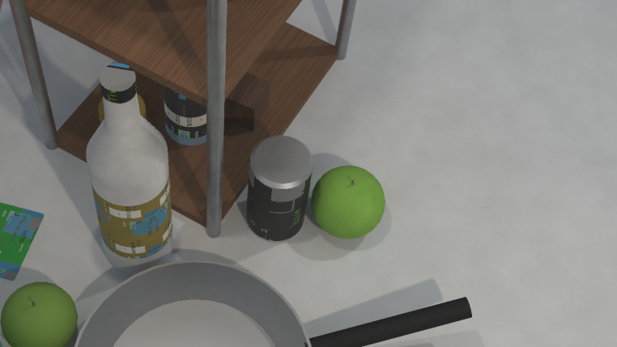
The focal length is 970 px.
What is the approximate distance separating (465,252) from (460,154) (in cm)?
13.5

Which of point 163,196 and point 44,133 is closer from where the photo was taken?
point 163,196

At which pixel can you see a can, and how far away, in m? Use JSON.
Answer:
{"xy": [278, 188], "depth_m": 0.985}

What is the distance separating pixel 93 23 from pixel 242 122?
27.0cm

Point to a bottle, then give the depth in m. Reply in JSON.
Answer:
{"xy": [129, 178], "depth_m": 0.888}

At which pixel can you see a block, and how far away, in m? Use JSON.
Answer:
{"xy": [248, 102], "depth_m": 1.115}

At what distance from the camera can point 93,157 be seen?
89.0cm

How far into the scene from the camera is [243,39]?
36.38 inches

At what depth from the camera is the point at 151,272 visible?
100.5cm

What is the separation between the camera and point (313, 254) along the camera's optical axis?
3.550ft

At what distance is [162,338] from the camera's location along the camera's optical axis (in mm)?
1009

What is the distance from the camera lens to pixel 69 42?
1.209 metres

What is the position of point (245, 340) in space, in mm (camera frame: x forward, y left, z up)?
(1016, 66, -175)

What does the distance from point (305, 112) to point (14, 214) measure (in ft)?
1.190

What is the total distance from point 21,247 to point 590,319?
63.0cm

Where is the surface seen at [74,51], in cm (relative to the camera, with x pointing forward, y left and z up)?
(120.2, 29.1, 15.2)

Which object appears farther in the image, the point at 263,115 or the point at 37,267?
the point at 263,115

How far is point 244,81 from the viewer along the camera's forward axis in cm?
113.0

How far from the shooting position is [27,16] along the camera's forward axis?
93.4 cm

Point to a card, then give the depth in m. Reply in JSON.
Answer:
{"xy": [6, 241], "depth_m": 1.055}

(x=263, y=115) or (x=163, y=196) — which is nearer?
(x=163, y=196)
